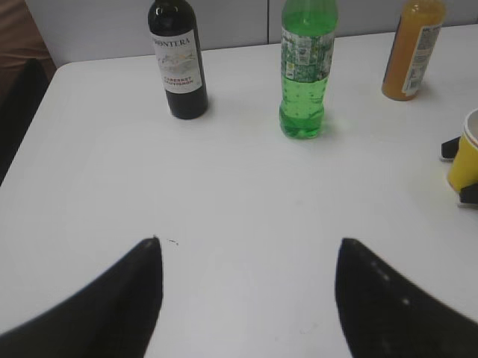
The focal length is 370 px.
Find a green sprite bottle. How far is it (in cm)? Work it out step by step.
Location: (305, 74)
Opposite edges: (281, 68), (330, 70)
Size in pixels = sqrt((330 - 281)^2 + (70 - 68)^2) = 49 px
Physical size ≈ 5.5 cm
Distance = focal length * physical size / size in pixels = 370 * 5.5 / 49 = 41.5 cm
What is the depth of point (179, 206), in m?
0.413
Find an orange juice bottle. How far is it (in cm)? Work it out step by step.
Location: (411, 52)
Opposite edges: (393, 41), (431, 54)
Size in pixels = sqrt((431 - 393)^2 + (54 - 41)^2) = 40 px
Physical size ≈ 5.0 cm
Distance = focal length * physical size / size in pixels = 370 * 5.0 / 40 = 46.2 cm
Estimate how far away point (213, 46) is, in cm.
66.3
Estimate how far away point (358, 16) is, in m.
0.660
